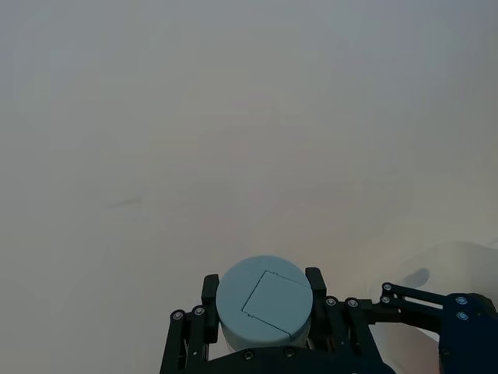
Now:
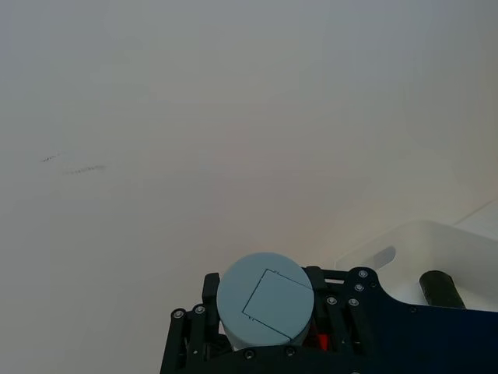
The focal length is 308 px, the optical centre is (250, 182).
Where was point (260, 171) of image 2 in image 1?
[287, 196]
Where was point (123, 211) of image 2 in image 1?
[158, 240]
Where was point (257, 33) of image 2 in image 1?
[279, 67]
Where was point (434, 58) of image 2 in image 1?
[455, 78]
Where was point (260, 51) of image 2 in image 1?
[282, 82]
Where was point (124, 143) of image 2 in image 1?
[158, 176]
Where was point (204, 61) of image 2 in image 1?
[230, 96]
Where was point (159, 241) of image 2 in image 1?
[192, 268]
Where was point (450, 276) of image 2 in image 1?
[489, 300]
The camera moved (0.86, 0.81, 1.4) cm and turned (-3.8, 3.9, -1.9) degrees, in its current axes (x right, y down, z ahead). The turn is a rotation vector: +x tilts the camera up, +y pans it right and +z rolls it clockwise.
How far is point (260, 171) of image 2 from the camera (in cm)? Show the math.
Match in image 1: (287, 196)
Lens distortion: small
Without the rotation = (287, 196) rotated by (3.8, -3.9, 1.9) degrees = (266, 176)
Disparity in x = 266 − 260 = 6 px, too small to triangulate
Depth by eye ≈ 43.8 cm
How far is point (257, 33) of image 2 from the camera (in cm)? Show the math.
Match in image 1: (279, 67)
Lens distortion: small
Without the rotation = (279, 67) rotated by (3.8, -3.9, 1.9) degrees = (263, 44)
Disparity in y = 44 − 33 = 11 px
Pixels from centre = 44 − 182 = -138 px
Depth = (focal length × move down − pixels from centre × move ahead) / disparity = (308 × 0.81 − (-138) × 1.4) / 11 = (249.48 − (-193.2)) / 11 = 442.68 / 11 = 40.2 cm
